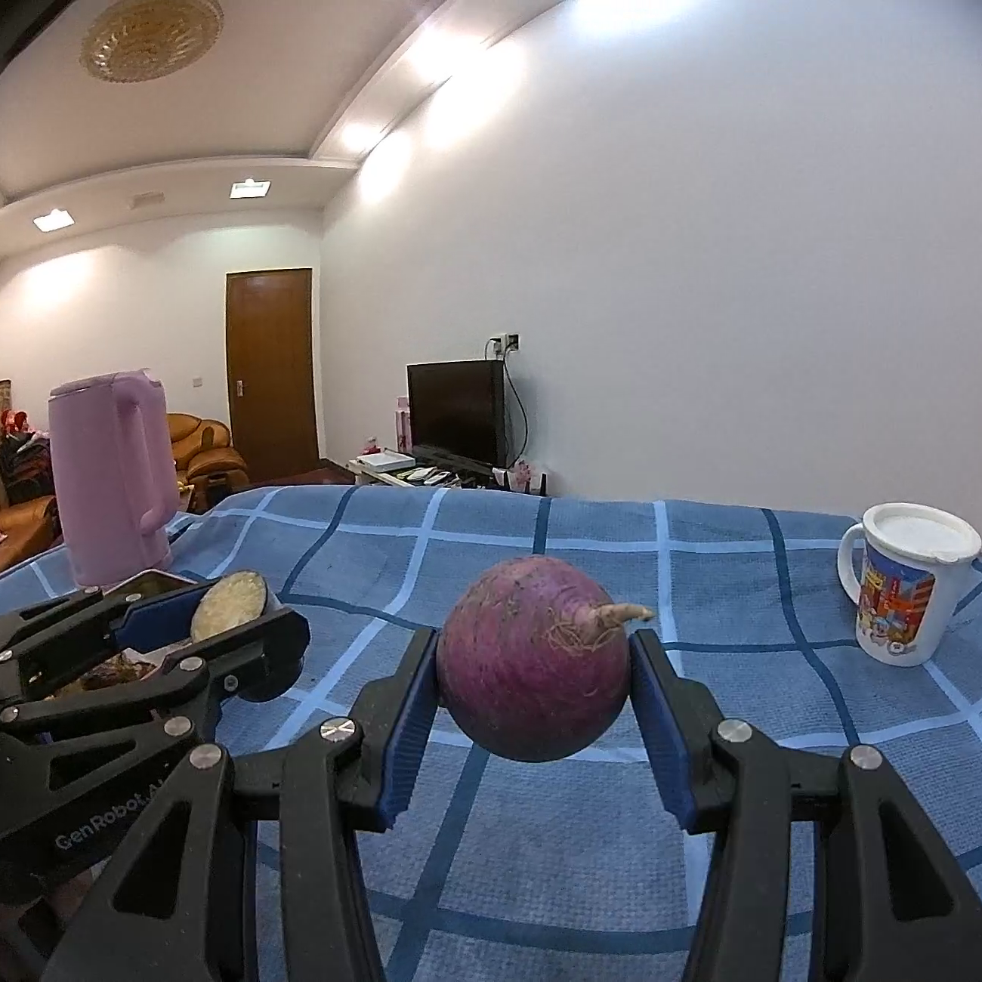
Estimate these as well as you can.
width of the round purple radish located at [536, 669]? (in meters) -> ~0.045 meters
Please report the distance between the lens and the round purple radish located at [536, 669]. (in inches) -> ~3.6 inches
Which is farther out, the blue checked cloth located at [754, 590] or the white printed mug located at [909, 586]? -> The blue checked cloth
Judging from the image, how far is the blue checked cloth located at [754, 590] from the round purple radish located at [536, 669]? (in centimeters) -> ~30.8 centimeters
